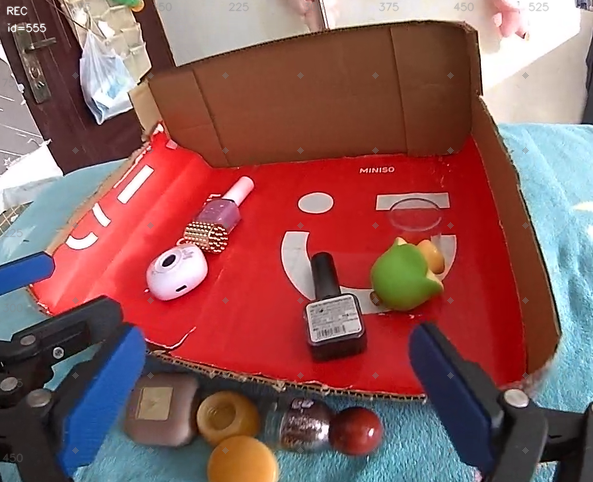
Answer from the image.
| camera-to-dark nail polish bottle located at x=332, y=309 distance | 20 cm |
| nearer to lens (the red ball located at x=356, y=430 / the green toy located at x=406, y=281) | the red ball |
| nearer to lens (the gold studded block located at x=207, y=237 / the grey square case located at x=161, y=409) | the grey square case |
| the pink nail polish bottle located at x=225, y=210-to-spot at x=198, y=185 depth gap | 8 cm |
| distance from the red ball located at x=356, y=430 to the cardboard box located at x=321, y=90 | 29 cm |
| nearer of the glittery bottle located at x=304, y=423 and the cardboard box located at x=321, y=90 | the glittery bottle |
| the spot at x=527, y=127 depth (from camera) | 36 cm |
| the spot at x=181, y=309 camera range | 25 cm |
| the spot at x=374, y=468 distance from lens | 15 cm |
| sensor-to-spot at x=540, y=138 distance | 33 cm |
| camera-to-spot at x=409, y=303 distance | 20 cm |
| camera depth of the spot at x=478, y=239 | 23 cm |
